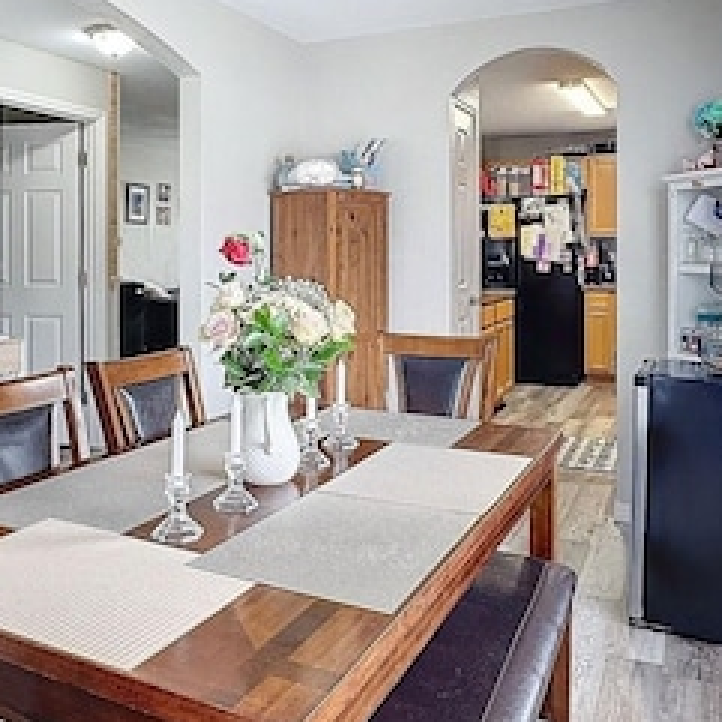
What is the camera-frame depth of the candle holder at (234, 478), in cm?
165.3
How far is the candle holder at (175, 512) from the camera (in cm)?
146.5
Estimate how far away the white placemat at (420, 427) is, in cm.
227.0
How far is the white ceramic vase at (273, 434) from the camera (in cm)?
180.1
